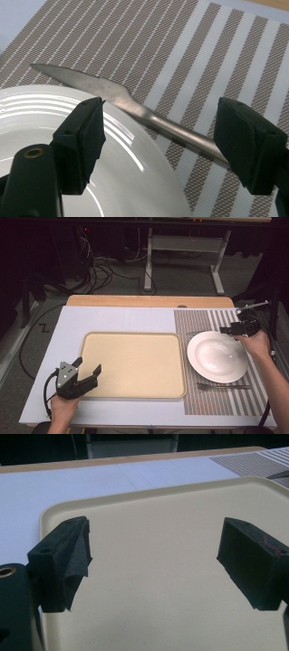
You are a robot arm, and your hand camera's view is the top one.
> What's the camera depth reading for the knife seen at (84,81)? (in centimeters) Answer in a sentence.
That's 18.3 centimeters.
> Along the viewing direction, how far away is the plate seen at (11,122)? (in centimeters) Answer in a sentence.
It's about 14.5 centimeters away.
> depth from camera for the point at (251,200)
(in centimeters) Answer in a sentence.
I'd say 14.4 centimeters.
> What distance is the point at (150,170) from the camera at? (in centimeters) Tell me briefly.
Maybe 12.2 centimeters.
